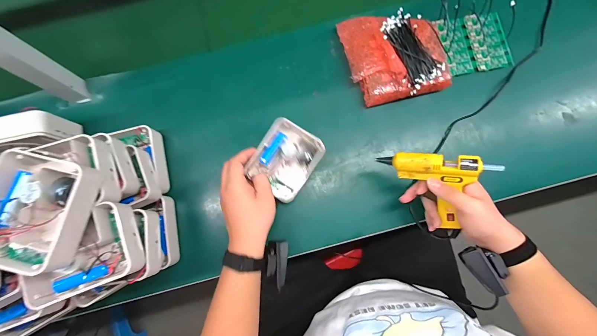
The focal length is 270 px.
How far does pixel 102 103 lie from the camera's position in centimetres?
54.2

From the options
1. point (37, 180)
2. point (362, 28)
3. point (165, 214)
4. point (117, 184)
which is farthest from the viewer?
point (362, 28)

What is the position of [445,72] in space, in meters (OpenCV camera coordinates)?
(0.275, -0.178, 0.504)

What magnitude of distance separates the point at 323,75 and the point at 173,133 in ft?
1.052

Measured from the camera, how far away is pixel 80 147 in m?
0.364

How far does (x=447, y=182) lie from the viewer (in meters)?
0.409

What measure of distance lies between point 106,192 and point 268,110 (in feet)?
1.060

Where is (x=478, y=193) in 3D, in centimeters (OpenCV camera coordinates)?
(26.8, 3.7, 40.1)

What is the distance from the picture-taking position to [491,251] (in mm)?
403

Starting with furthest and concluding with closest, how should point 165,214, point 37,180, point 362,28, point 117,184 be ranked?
1. point 362,28
2. point 165,214
3. point 117,184
4. point 37,180

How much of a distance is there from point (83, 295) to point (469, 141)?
709 mm

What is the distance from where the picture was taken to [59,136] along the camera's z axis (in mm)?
484

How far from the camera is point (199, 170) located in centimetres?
55.5

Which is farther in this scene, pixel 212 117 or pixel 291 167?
pixel 212 117

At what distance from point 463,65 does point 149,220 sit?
636mm

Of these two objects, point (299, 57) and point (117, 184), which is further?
point (299, 57)

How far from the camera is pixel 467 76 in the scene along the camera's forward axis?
0.539 metres

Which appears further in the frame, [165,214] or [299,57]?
[299,57]

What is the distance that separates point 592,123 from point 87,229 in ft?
2.925

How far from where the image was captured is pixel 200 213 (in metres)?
0.559

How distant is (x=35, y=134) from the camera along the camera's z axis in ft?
1.475

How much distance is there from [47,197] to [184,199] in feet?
0.779

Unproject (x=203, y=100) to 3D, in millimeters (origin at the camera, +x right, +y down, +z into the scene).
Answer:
(-199, -140, 566)
